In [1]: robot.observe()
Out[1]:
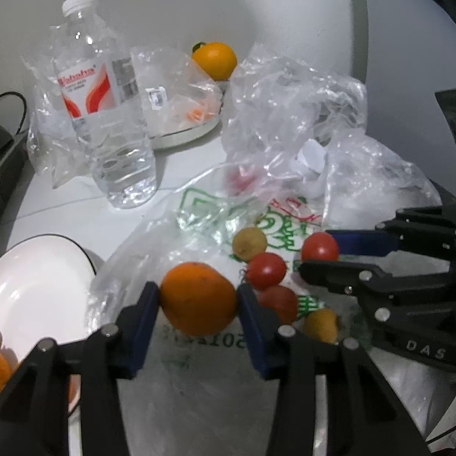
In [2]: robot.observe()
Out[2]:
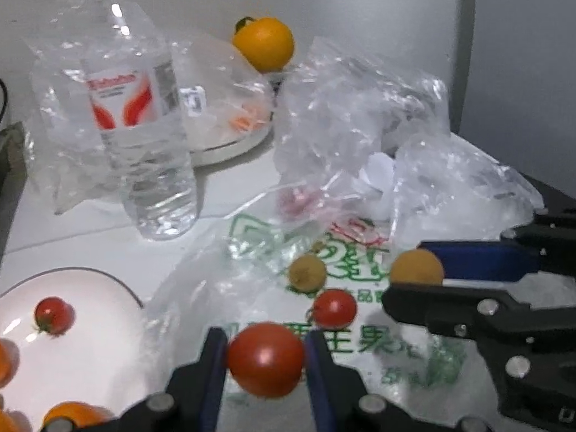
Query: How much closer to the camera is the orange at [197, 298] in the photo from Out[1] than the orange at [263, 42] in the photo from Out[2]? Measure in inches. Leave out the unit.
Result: 12.8
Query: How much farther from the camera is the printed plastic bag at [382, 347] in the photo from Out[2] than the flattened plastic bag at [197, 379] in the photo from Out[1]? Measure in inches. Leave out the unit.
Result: 3.4
